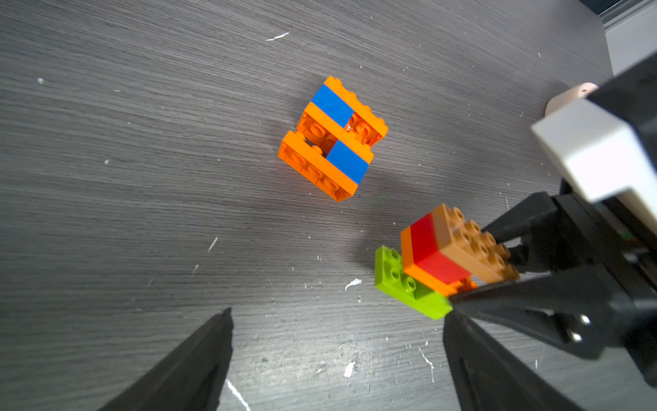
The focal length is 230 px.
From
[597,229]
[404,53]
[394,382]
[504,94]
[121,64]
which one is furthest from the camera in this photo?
[504,94]

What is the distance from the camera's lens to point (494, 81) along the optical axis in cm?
32.3

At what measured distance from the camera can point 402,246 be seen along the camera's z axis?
16.0 cm

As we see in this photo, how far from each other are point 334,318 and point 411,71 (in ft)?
0.839

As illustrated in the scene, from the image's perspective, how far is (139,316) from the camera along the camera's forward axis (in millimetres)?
139

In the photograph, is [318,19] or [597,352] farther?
[318,19]

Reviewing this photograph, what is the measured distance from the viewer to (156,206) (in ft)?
0.497

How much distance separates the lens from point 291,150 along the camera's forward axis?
0.177 meters

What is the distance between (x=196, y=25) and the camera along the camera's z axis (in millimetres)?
180

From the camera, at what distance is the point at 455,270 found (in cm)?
14.2

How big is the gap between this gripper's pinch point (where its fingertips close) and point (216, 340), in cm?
4.4

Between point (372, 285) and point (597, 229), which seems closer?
point (597, 229)

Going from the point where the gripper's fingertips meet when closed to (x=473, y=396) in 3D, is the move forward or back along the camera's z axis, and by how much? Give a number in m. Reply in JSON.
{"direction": "back", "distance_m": 0.017}

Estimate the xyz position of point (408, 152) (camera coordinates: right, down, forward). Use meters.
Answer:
(0.080, -0.046, 0.241)

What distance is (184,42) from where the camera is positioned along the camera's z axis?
6.88 inches

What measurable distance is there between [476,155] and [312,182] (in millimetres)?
215

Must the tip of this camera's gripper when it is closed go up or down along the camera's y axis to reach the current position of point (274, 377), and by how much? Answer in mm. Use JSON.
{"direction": "down", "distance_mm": 67}

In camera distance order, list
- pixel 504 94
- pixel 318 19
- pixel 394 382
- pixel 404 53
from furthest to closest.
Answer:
pixel 504 94 > pixel 404 53 > pixel 318 19 > pixel 394 382

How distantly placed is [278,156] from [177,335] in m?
0.133

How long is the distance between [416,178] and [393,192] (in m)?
0.035

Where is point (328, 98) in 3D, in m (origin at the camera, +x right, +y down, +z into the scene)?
(-0.003, -0.073, 0.178)

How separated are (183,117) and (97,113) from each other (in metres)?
0.047

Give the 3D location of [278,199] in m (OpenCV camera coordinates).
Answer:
(-0.042, 0.000, 0.183)

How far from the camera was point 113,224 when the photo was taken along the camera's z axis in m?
0.142

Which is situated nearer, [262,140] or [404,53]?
[262,140]

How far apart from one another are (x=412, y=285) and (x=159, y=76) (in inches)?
9.08

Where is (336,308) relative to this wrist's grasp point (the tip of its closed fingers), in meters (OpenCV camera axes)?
(0.003, 0.032, 0.091)
